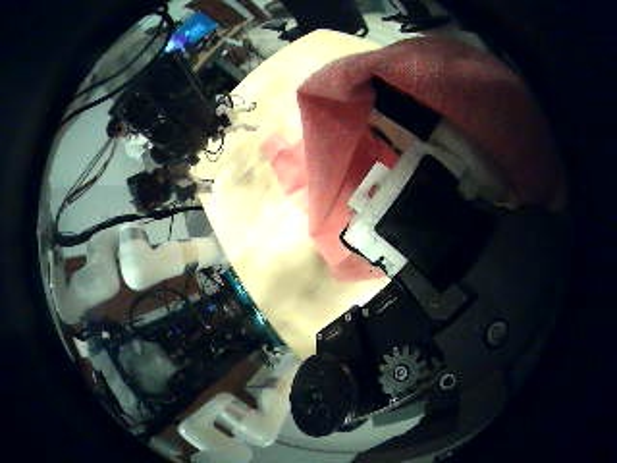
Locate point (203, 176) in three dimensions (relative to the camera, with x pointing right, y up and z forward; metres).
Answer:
(-0.345, 0.176, 0.423)

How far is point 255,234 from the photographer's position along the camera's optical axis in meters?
0.35

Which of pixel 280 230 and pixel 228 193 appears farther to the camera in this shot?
pixel 228 193

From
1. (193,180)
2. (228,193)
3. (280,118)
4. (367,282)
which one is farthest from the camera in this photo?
(228,193)

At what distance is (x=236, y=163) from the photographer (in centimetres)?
35.9

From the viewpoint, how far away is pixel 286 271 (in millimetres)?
321

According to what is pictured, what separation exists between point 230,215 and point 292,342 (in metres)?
0.39

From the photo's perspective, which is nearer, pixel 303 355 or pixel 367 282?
pixel 367 282

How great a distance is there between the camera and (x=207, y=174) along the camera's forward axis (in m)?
0.41

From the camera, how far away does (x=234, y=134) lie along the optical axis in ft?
1.19

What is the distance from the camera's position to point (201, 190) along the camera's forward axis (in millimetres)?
232

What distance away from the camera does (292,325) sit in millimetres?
326

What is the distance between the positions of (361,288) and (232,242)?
0.34 meters

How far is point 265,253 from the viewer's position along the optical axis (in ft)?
1.11

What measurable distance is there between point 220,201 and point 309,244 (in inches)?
11.56

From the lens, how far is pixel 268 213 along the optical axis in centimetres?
32.8

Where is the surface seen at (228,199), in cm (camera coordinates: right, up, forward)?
(-21.0, 7.8, 37.6)

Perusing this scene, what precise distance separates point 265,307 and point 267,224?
22.4cm

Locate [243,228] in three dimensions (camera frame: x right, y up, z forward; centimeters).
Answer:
(-15.4, -0.3, 35.9)

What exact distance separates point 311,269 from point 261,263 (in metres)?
0.13

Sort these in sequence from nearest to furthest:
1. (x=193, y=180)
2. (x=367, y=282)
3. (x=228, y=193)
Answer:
(x=193, y=180)
(x=367, y=282)
(x=228, y=193)

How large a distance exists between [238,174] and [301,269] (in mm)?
294

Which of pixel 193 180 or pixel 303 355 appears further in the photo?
pixel 303 355
